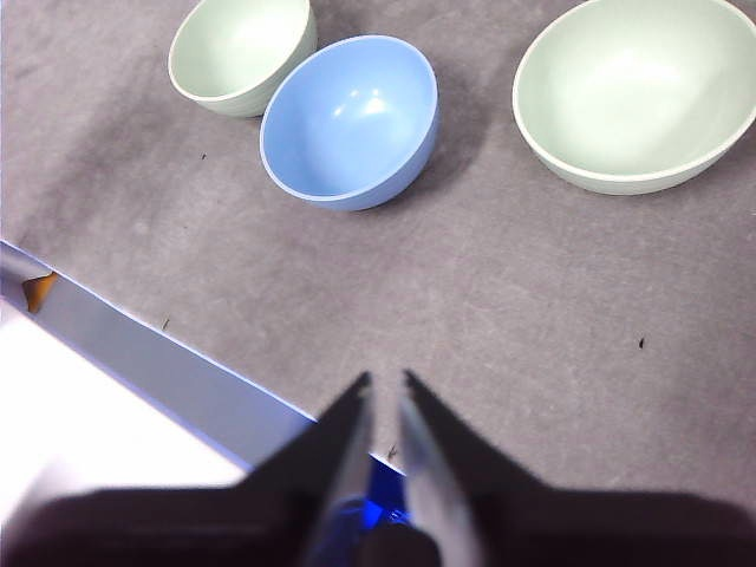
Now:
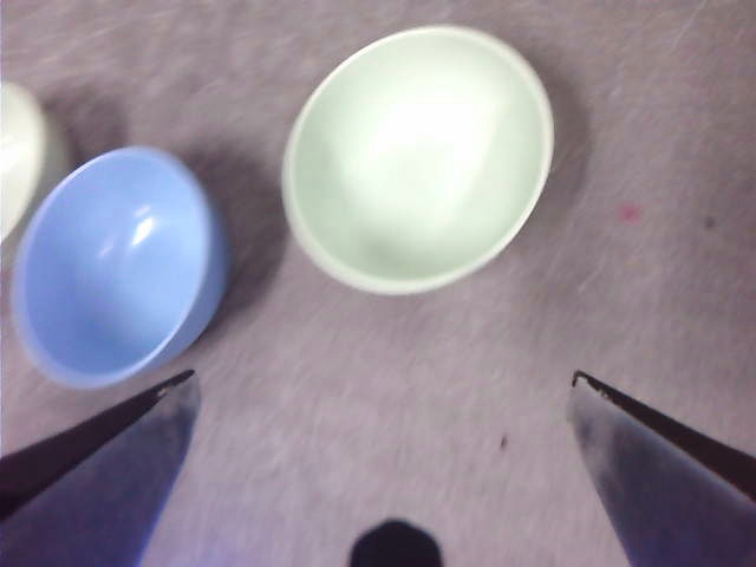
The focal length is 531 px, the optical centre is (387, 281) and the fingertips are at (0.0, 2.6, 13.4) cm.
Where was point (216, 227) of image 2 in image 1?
[439, 111]
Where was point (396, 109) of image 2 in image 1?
[612, 56]
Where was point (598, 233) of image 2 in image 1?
out of view
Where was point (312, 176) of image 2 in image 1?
[532, 87]
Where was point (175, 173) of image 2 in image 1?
[420, 60]
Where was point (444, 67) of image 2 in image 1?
[671, 27]
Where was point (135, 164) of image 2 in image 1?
[386, 48]
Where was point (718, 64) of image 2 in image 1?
out of view
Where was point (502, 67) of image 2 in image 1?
[730, 32]
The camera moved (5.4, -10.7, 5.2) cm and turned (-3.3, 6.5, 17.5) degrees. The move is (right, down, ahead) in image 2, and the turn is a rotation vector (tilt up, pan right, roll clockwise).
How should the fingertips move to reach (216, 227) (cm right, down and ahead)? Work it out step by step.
Same point in image 1: (439, 111)
Lens distortion: small
Without the rotation = (439, 111) rotated by (3.3, -6.5, -17.5) degrees = (321, 78)
Shift in y = 78 - 227 = -149 px
Pixels from centre = 78 - 281 = -203 px
Depth = (focal length * move down - pixels from centre * move ahead) / shift = (531 * (-10.7) - (-203) * 5.2) / (-149) = (-5681.7 - (-1055.6)) / (-149) = -4626.1 / (-149) = 31.0 cm
Right of the camera = (x - centre x) * depth / focal length = (216 - 387) * 31.0 / 531 = -10.0 cm
Down from the camera = (y - centre y) * depth / focal length = (227 - 281) * 31.0 / 531 = -3.2 cm
Offset = (right, down, depth) - fingertips = (-10.0, -3.2, 31.0) - (0.0, 2.6, 13.4) = (-10.0, -5.8, 17.6) cm
If I closed now, would that point be between the fingertips? no
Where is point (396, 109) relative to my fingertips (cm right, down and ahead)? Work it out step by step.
Same point in image 1: (612, 56)
Lens distortion: small
Without the rotation = (612, 56) rotated by (3.3, -6.5, -17.5) degrees = (469, -21)
Shift in y = -21 - 109 = -130 px
Pixels from centre = -21 - 281 = -302 px
Depth = (focal length * move down - pixels from centre * move ahead) / shift = (531 * (-10.7) - (-302) * 5.2) / (-130) = (-5681.7 - (-1570.4)) / (-130) = -4111.3 / (-130) = 31.6 cm
Right of the camera = (x - centre x) * depth / focal length = (396 - 387) * 31.6 / 531 = 0.5 cm
Down from the camera = (y - centre y) * depth / focal length = (109 - 281) * 31.6 / 531 = -10.2 cm
Offset = (right, down, depth) - fingertips = (0.5, -10.2, 31.6) - (0.0, 2.6, 13.4) = (0.5, -12.8, 18.2) cm
If I closed now, would that point be between the fingertips? no
